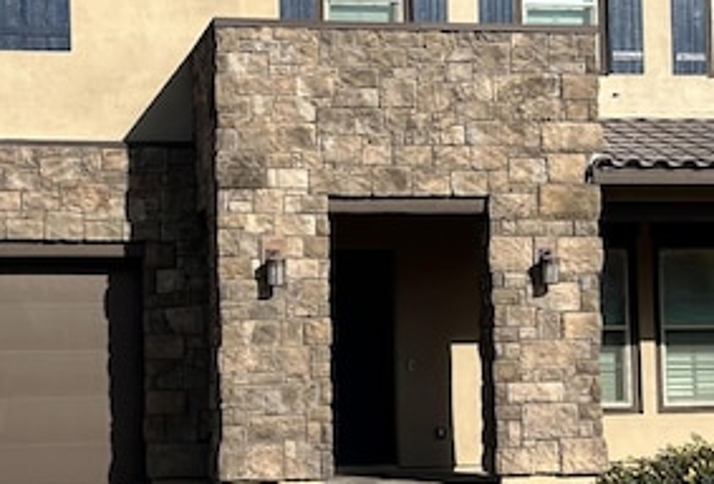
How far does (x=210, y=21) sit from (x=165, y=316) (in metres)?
3.07

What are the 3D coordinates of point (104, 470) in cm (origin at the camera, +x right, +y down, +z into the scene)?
(-256, 232, 1633)

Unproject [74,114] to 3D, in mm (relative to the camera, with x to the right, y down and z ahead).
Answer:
(-2886, -1299, 16244)

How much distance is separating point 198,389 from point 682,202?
18.5ft

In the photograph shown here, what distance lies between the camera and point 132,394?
53.9 feet

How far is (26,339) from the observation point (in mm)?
16178

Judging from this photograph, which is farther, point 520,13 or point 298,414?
point 520,13

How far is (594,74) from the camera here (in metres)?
16.2

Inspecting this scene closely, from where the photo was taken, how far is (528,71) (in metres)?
16.0

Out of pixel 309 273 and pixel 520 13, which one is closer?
pixel 309 273

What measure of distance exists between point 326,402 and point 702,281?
5717mm

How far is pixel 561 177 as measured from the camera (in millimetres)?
16097

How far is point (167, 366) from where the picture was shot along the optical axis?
16.3m

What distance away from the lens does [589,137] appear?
16.1 meters

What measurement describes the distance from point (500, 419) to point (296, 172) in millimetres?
3090

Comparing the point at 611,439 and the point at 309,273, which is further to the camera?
the point at 611,439

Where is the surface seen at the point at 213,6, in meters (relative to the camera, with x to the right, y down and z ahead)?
(-1.50, -2.47, 16.70)

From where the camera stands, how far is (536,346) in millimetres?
15924

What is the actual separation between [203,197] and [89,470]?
9.84ft

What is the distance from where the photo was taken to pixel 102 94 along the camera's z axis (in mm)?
16332

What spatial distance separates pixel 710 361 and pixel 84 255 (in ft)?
24.3
